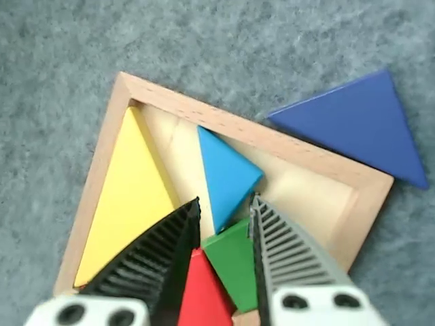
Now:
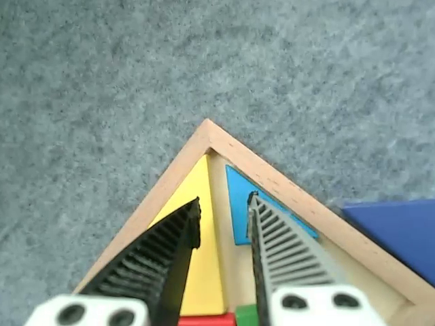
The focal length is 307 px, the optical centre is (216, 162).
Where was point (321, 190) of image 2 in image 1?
[248, 107]
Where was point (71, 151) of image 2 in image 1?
[19, 143]
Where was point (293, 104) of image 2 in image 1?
[197, 31]
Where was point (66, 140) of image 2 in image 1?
[12, 135]
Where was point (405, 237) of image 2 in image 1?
[328, 126]
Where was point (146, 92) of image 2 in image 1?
[63, 65]
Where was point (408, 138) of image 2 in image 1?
[313, 29]
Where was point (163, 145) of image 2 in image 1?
[95, 111]
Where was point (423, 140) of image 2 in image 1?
[327, 26]
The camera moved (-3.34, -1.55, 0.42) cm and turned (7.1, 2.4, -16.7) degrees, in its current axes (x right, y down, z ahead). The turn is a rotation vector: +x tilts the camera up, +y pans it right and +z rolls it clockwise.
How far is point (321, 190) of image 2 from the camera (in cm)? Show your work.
Same point in image 1: (248, 107)
Lens distortion: small
With the camera's turn undone = (248, 107) rotated by (-7.1, -2.4, 16.7) degrees = (244, 155)
Parallax in x = 244 - 321 = -77 px
Pixels from centre = 244 - 216 = 28 px
Depth = (focal length · move right - pixels from centre · move ahead) / parallax = (307 · (-3.34) - 28 · 0.42) / (-77) = (-1025.38 - 11.76) / (-77) = -1037.14 / (-77) = 13.5 cm
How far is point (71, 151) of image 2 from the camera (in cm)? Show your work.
Same point in image 1: (19, 143)
Lens distortion: small
With the camera's turn undone = (19, 143) rotated by (-7.1, -2.4, 16.7) degrees = (12, 122)
Parallax in x = 12 - 71 = -59 px
Pixels from centre = 12 - 216 = -204 px
Depth = (focal length · move right - pixels from centre · move ahead) / parallax = (307 · (-3.34) - (-204) · 0.42) / (-59) = (-1025.38 - (-85.68)) / (-59) = -939.7 / (-59) = 15.9 cm
